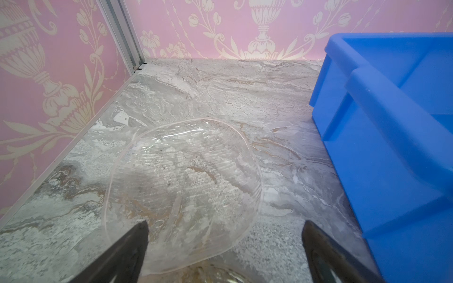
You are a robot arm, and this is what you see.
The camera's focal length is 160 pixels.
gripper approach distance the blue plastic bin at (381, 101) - 3.5cm
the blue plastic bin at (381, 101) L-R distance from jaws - right 9.7cm
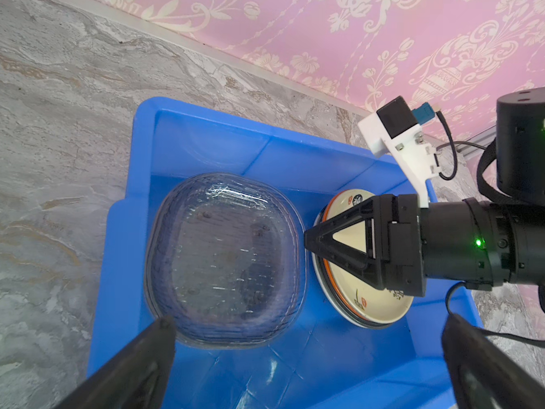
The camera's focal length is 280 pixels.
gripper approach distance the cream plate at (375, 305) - 15.7cm
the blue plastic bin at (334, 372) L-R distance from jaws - right 2.8cm
